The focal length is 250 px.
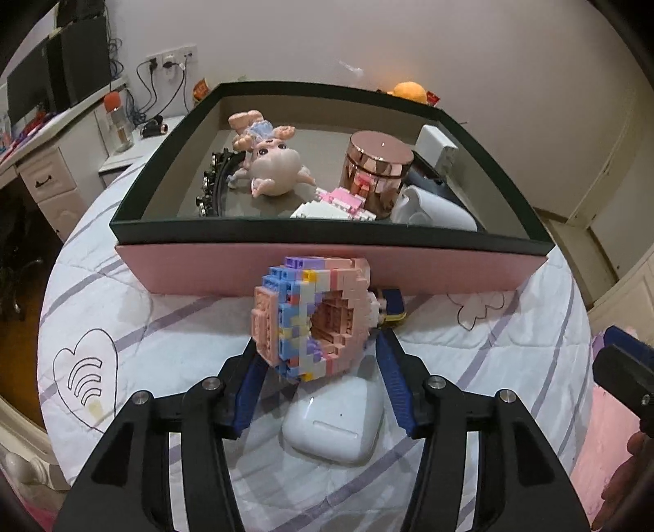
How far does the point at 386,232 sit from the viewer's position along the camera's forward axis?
0.11 m

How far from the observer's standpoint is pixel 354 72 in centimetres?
72.6

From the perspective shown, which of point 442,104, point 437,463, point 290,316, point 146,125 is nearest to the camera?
point 437,463

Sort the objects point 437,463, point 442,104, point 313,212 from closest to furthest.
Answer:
1. point 437,463
2. point 313,212
3. point 442,104

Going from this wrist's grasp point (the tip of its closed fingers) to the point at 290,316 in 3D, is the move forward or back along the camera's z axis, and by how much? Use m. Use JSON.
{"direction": "back", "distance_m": 0.046}

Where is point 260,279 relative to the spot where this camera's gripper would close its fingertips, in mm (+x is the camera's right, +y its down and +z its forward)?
(-31, -30, -5)

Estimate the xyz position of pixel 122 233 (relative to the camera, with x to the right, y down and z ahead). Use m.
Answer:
(-0.094, -0.017, 0.091)

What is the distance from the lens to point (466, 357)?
0.13m

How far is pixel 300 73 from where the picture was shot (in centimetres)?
81.8

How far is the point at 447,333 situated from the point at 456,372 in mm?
26

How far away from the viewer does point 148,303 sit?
0.407ft

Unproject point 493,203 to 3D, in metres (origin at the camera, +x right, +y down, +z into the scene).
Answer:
(0.163, -0.063, 0.192)

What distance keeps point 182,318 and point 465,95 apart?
143.8 centimetres

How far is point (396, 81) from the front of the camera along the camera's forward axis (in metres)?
0.86

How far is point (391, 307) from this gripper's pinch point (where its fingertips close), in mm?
41

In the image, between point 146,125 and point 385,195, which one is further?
point 146,125

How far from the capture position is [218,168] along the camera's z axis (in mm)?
182

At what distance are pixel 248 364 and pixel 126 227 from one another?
0.08 meters

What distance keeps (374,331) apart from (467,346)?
0.218ft

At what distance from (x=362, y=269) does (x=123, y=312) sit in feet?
0.46

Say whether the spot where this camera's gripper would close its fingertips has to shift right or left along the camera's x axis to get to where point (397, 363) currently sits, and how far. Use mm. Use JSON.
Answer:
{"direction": "right", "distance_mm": 29}

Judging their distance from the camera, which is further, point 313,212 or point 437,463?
point 313,212

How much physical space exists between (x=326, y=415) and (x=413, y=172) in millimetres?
208

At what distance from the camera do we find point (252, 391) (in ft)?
0.28

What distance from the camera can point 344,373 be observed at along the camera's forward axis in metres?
0.11

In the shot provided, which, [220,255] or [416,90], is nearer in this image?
[220,255]

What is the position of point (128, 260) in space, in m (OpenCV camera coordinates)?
(-0.101, -0.005, 0.104)
